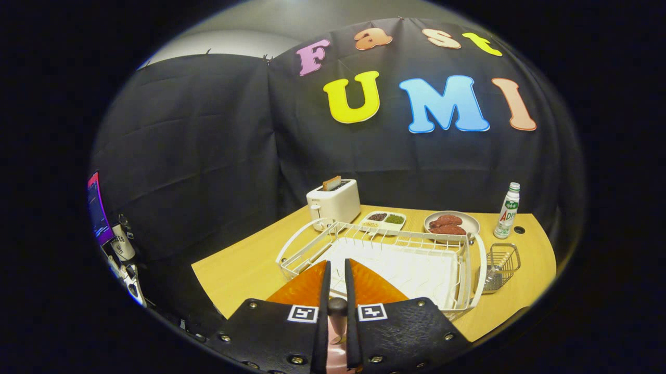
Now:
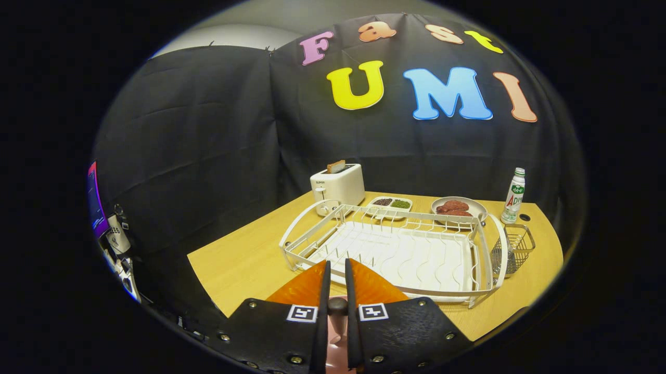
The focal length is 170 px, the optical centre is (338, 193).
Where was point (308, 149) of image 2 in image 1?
[306, 163]
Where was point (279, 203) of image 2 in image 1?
[279, 215]
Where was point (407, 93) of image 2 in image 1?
[403, 105]
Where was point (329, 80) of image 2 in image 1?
[325, 92]
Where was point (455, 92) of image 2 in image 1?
[452, 103]
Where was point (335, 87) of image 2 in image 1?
[332, 99]
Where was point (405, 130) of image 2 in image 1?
[400, 143]
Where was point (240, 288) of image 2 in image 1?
[241, 296]
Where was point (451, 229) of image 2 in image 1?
[440, 246]
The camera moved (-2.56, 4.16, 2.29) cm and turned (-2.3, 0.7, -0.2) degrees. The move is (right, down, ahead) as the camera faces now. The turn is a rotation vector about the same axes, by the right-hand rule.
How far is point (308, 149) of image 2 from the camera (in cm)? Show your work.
In image 1: (306, 163)
Lens distortion: too large to triangulate
Depth by eye ~ 95.9 cm
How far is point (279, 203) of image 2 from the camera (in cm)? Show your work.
In image 1: (279, 215)
Lens distortion: small
Corrected for the turn = (279, 215) rotated by (2.3, -0.7, 0.2) degrees = (277, 208)
Disparity in y = 208 - 203 = 5 px, too small to triangulate
Depth by eye ~ 113.1 cm
